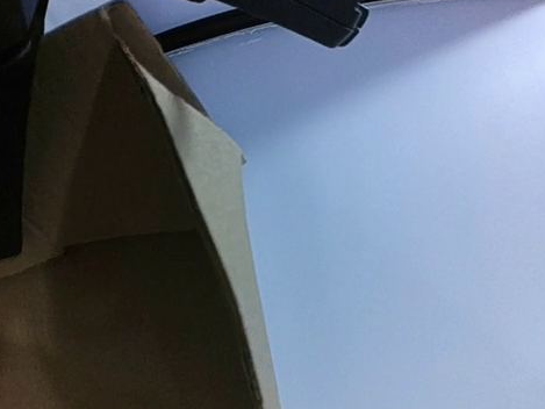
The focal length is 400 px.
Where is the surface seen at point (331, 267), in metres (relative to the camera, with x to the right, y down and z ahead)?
(0.085, 0.091, 0.563)

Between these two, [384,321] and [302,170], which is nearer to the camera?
[384,321]

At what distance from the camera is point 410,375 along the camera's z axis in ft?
1.661

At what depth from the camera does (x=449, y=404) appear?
485 mm

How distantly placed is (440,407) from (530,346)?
0.541 ft

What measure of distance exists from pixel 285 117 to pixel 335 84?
10.1cm

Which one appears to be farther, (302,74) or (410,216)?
(302,74)

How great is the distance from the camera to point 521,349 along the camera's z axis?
48.3cm

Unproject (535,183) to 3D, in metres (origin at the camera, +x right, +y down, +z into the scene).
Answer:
(0.414, -0.041, 0.535)

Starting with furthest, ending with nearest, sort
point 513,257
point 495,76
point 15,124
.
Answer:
point 495,76 → point 513,257 → point 15,124

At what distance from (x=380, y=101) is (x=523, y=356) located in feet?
1.492

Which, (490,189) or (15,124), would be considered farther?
(490,189)

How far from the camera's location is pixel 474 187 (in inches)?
21.73

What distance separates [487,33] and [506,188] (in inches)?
11.71

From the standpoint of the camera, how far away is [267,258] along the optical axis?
582mm

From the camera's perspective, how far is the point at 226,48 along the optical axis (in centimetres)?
68.3

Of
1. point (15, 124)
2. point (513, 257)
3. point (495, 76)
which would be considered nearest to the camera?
point (15, 124)

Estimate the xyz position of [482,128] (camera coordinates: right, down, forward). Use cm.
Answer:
(33.5, -12.7, 57.0)

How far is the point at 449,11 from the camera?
0.630 meters

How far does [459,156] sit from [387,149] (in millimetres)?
115

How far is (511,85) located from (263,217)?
1.577ft

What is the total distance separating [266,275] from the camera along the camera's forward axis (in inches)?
22.68

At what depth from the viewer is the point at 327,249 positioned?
570 millimetres
